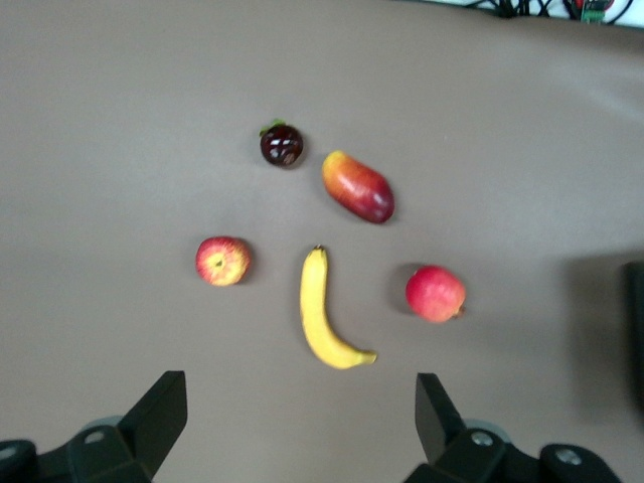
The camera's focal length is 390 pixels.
the apple located at 222,261 - width	74 mm.
range to the apple located at 222,261	535 mm.
the banana located at 327,346 camera depth	565 mm.
measured distance the banana located at 327,346 to the apple located at 222,261	193 mm.
